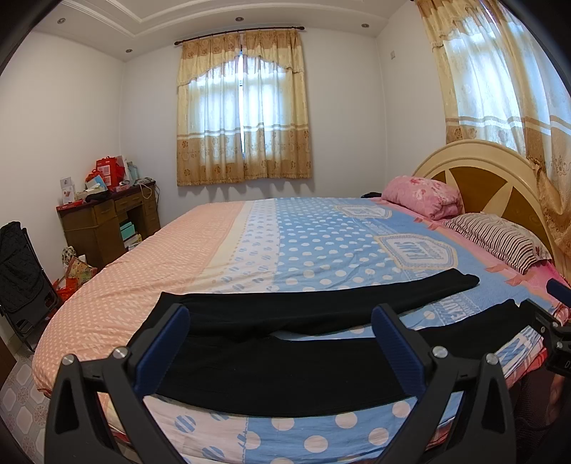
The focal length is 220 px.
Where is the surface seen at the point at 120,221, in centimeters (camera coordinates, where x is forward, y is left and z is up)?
(178.0, 158.2, 22.6)

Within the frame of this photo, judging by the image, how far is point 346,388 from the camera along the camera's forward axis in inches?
10.42

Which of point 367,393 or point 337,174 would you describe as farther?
point 337,174

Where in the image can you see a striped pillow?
(500,243)

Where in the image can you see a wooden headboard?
(481, 178)

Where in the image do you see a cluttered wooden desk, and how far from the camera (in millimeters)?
[107,218], 1458 millimeters

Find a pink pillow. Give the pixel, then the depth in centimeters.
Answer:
(421, 196), 112.1 centimeters

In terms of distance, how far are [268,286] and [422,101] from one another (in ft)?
6.721

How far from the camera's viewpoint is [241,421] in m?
0.226

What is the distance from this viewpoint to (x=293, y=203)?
1.492 m

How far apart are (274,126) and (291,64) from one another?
808mm

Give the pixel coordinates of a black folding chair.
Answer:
(21,271)

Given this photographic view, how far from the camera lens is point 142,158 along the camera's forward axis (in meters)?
2.191

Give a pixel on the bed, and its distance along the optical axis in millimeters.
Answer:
[285, 235], 888 millimeters

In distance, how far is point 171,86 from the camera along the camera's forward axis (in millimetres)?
1895

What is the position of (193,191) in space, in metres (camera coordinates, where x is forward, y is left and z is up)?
(2.381, 0.987, 0.609)

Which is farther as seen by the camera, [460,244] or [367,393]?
[460,244]

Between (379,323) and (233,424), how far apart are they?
264 millimetres

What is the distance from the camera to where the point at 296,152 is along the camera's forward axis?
2212 mm

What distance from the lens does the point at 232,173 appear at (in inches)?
89.60

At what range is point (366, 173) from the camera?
7.628ft

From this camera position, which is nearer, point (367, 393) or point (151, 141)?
point (367, 393)

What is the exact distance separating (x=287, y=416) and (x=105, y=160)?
263.5 cm
